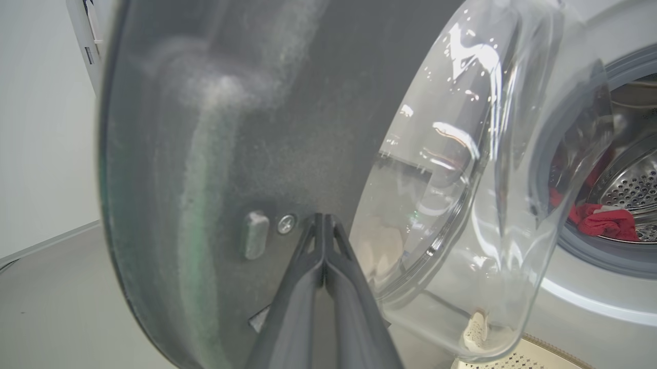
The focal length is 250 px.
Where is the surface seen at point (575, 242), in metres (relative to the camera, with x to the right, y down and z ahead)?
(0.381, 0.095, 0.374)

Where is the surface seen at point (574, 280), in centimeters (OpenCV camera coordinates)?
(39.8, 16.0, 39.0)

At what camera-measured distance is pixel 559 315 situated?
407 mm

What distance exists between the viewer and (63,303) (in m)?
0.494

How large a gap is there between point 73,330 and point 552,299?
0.870m

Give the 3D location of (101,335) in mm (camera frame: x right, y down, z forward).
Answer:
(-431, 295, 457)

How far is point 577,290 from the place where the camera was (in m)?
0.391

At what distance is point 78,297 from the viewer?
50.8 cm

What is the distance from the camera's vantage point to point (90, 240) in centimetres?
62.5

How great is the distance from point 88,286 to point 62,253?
5.59 inches

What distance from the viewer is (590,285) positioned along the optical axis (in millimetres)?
378

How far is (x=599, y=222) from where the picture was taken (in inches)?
15.41

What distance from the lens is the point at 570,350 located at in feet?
1.364

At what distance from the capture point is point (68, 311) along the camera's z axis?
483mm
